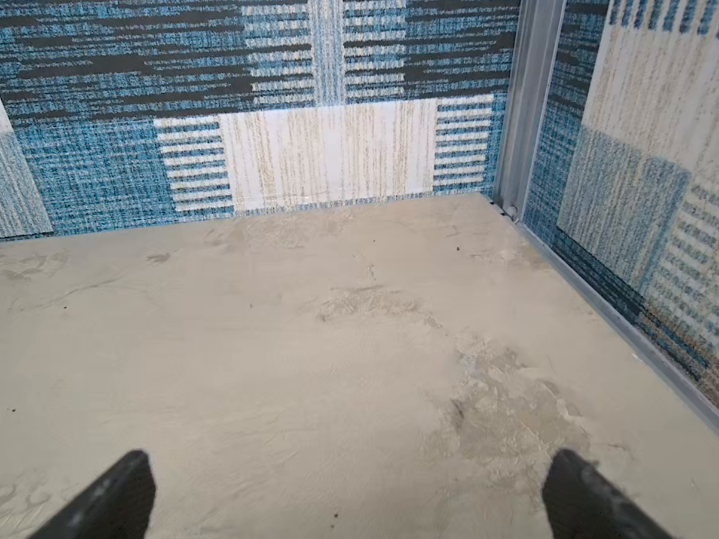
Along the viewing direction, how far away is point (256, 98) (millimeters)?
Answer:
439
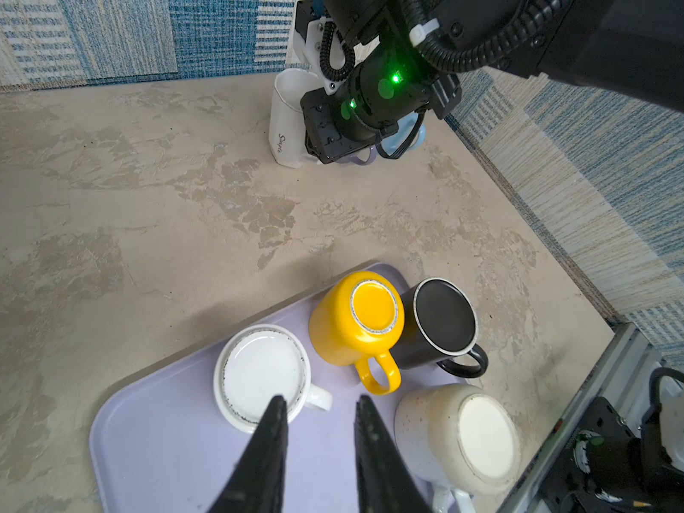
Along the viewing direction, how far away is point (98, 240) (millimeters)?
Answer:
311
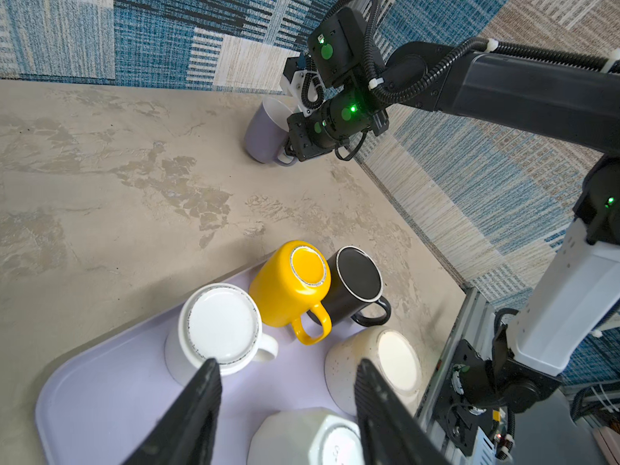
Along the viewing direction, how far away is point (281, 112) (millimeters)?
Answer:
522
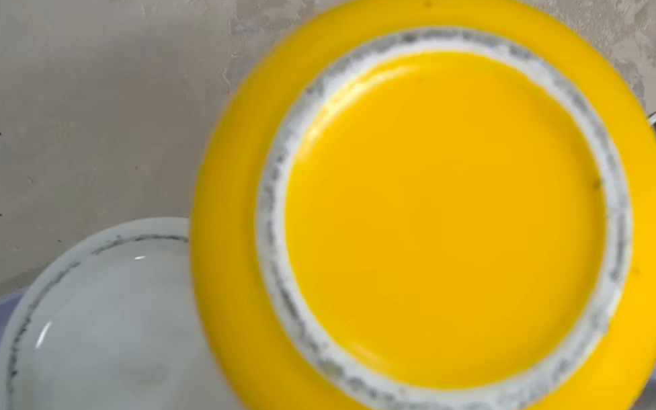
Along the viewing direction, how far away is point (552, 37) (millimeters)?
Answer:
60
